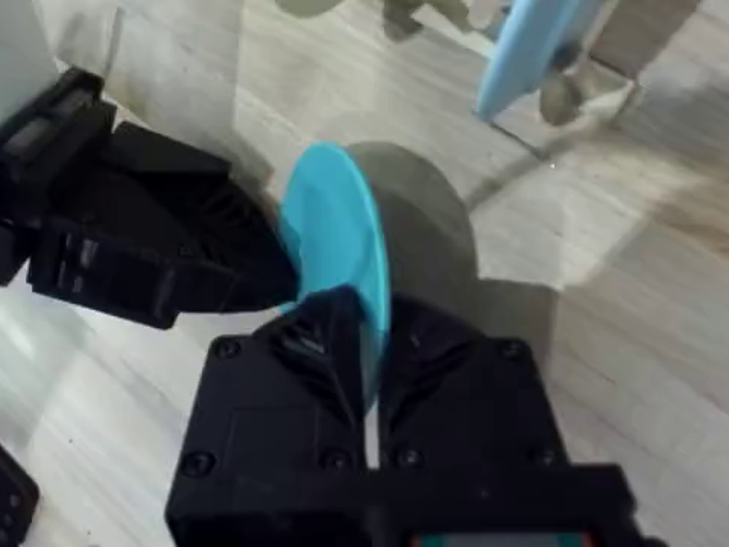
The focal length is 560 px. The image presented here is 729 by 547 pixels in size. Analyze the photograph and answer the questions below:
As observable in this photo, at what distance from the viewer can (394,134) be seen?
0.784 ft

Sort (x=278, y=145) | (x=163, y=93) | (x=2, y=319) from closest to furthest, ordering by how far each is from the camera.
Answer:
1. (x=278, y=145)
2. (x=163, y=93)
3. (x=2, y=319)

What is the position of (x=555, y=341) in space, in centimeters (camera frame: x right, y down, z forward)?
(7.7, 2.7, 22.4)

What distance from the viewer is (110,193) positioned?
0.21m

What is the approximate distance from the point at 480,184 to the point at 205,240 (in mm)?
115

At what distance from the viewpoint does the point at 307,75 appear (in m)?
0.25

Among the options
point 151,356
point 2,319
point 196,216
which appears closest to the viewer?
point 196,216

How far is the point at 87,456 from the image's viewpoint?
14.77 inches

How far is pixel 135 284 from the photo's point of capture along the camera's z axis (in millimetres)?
206

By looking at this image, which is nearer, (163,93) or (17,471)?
(163,93)

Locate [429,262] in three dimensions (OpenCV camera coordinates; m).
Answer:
(0.028, -0.005, 0.242)

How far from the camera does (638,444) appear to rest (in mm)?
217

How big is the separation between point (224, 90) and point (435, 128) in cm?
11.2

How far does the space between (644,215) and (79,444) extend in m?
0.37

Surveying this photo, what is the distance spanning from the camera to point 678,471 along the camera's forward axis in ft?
0.70

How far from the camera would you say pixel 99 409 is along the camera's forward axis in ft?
1.18

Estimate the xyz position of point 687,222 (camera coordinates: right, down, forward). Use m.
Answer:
(0.115, -0.018, 0.196)

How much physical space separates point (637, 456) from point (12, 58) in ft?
0.90

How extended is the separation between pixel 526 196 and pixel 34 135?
18.1 centimetres

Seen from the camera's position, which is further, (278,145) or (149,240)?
(278,145)

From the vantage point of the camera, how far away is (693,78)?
7.40 inches

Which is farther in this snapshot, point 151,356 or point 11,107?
point 151,356

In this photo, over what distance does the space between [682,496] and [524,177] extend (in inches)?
5.40
